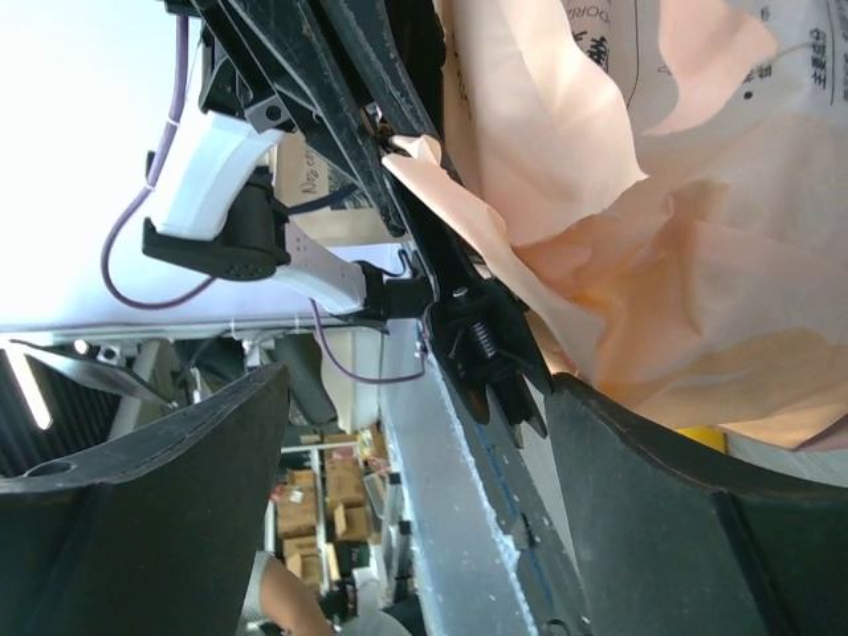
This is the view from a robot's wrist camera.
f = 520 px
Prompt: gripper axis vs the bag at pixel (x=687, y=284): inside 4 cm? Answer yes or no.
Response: No

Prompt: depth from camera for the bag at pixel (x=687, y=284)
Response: The bag at pixel (x=687, y=284) sits 13.9 cm from the camera.

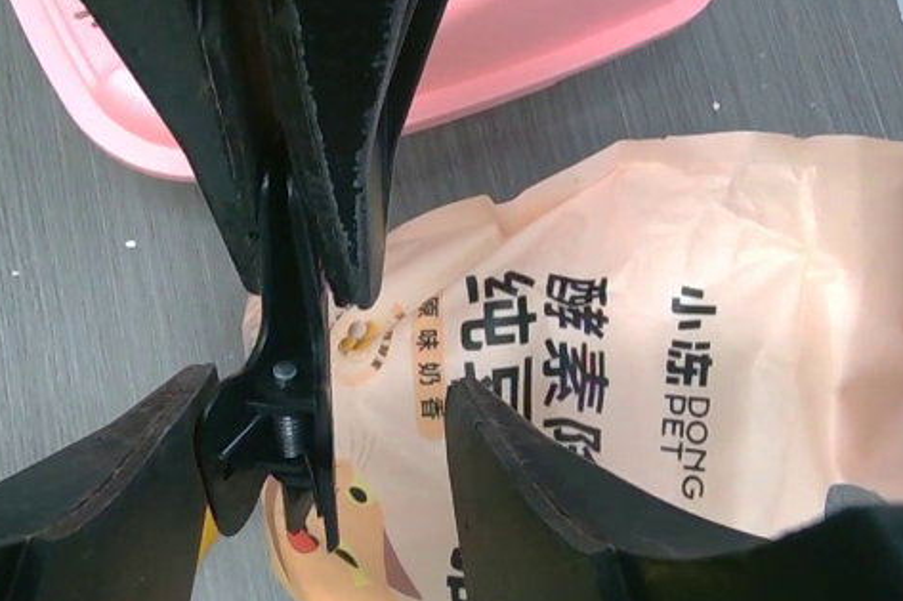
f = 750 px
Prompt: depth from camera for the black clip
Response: The black clip sits 13.5 cm from the camera.

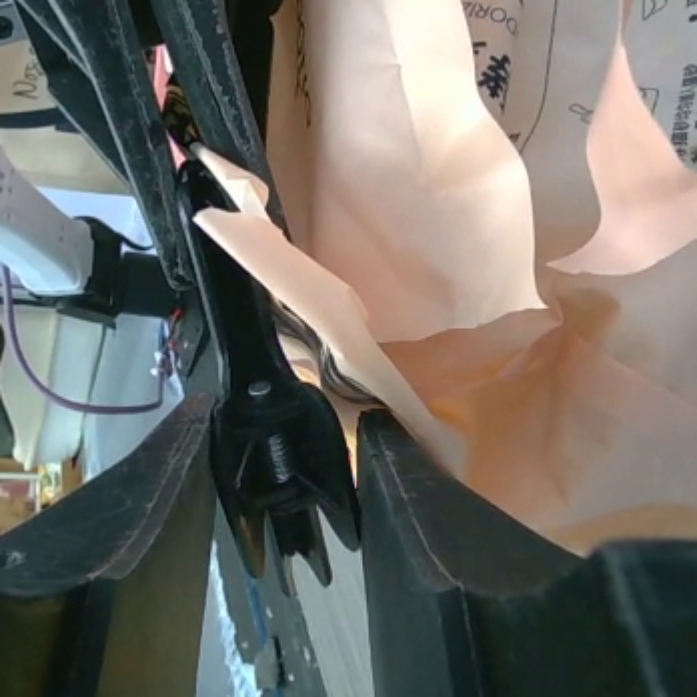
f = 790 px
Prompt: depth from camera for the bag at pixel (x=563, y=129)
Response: The bag at pixel (x=563, y=129) sits 16.8 cm from the camera.

